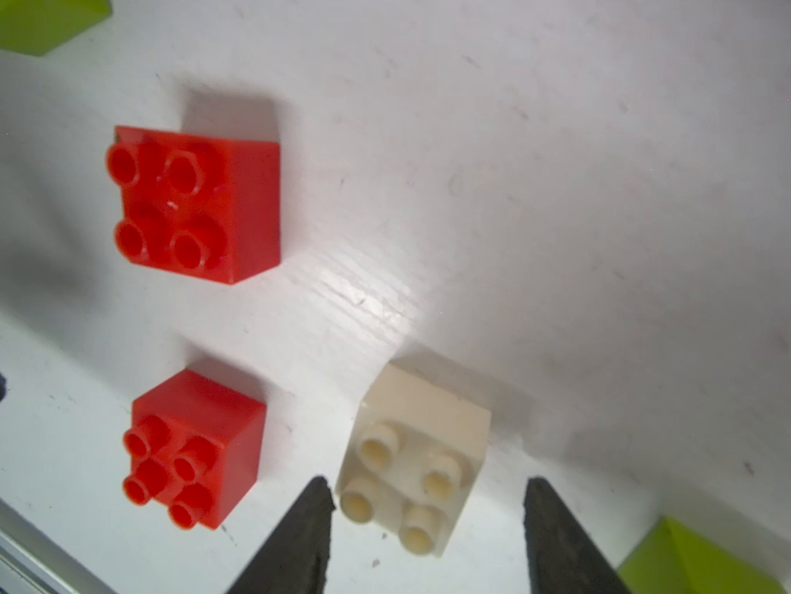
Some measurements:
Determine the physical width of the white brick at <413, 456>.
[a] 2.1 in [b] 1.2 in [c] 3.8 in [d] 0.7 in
[b] 1.2 in
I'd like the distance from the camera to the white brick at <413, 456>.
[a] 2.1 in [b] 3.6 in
[b] 3.6 in
